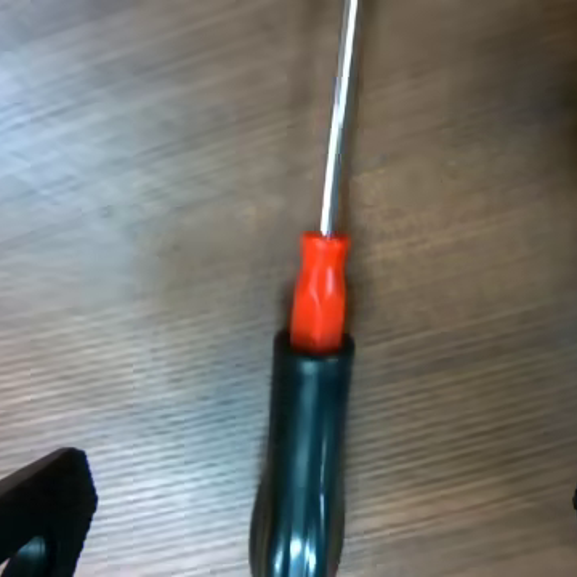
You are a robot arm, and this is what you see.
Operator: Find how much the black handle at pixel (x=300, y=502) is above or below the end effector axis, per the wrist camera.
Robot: Down by 0.022 m.
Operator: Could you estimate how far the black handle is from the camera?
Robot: 0.116 m.
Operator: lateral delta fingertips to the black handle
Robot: Left by 0.008 m.
